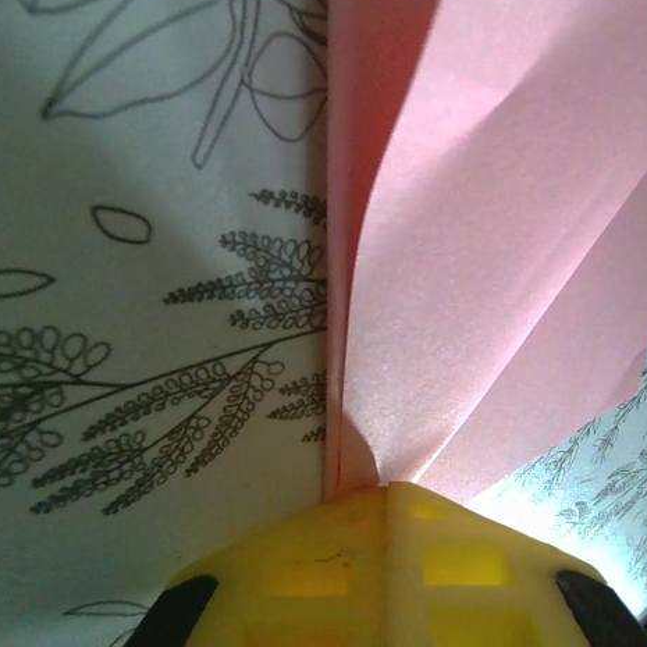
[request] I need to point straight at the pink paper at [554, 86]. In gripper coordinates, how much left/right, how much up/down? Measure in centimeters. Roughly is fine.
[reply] right: 2; up: 7
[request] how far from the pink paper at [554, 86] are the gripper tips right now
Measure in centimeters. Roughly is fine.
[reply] 7
